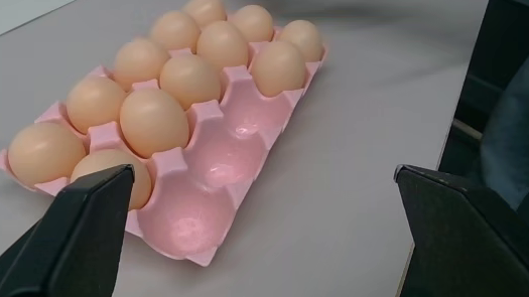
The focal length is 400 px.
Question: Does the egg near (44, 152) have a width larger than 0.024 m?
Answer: Yes.

